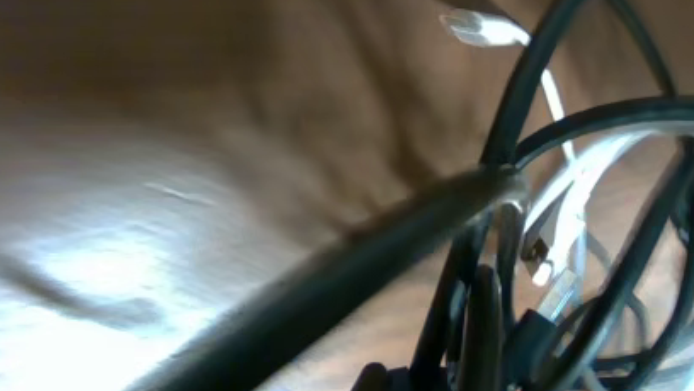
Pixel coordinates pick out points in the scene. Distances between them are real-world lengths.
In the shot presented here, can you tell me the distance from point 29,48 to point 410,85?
0.286 feet

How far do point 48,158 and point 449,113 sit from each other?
100mm

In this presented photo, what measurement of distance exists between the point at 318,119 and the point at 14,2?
67 mm

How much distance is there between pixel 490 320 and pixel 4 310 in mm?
105

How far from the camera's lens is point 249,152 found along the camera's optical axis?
139 mm

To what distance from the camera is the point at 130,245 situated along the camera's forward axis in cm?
13.4

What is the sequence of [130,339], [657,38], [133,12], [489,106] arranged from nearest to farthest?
1. [133,12]
2. [130,339]
3. [489,106]
4. [657,38]

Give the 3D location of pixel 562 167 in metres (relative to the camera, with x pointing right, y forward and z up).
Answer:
(0.069, 0.171, 0.009)

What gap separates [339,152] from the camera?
148 mm

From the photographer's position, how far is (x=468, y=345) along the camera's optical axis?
0.262ft

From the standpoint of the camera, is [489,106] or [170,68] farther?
[489,106]

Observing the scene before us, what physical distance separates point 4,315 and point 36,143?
0.127 ft

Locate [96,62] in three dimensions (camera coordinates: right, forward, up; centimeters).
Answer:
(-5.1, 12.0, 2.8)

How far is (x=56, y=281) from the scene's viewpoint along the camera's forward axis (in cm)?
13.0

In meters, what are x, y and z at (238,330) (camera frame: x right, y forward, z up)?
(-0.028, 0.149, -0.035)

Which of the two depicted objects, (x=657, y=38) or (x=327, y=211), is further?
(x=657, y=38)

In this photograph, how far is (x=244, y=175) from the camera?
0.140 metres

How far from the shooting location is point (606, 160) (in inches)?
7.20

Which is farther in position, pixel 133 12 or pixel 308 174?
pixel 308 174

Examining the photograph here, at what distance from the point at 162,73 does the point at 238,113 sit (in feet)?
0.062

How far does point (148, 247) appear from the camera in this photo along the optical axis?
0.136 metres

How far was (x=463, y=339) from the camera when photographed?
0.268ft

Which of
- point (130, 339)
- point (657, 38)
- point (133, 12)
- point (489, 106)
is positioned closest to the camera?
point (133, 12)
